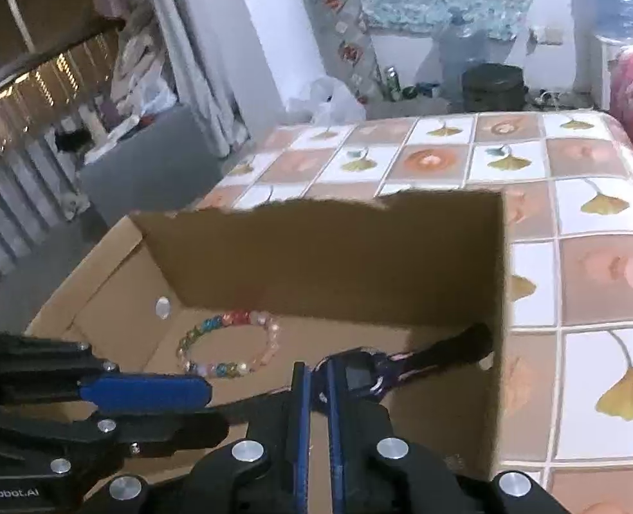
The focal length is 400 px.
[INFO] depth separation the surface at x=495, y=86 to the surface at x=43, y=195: 69.5 cm.
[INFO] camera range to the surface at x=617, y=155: 34.9 cm.
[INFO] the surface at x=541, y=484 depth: 16.3 cm.
